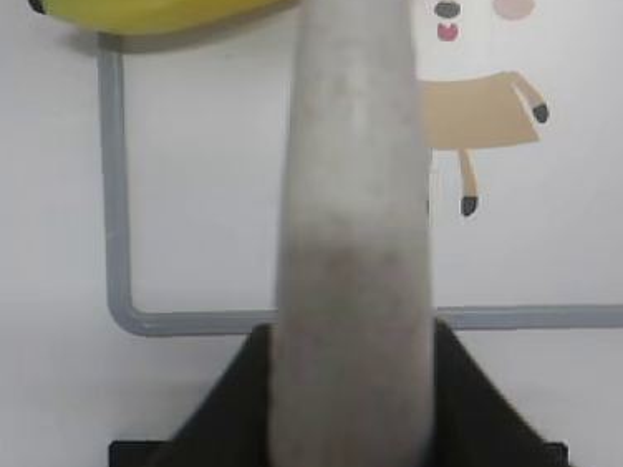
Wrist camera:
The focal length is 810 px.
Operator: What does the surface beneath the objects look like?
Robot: It is a white surface with a grey rounded border line and part of a cartoon animal drawing on it.
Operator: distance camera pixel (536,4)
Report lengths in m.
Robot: approximately 0.260 m
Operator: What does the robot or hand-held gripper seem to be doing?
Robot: It seems to be holding or moving a long, pale grey object over the white surface.
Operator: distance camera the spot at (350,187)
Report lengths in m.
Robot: approximately 0.093 m
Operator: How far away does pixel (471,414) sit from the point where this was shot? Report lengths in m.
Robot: approximately 0.090 m
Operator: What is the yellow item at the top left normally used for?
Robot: It looks like a banana, which is normally eaten as a fruit, though it could be a toy one for play.
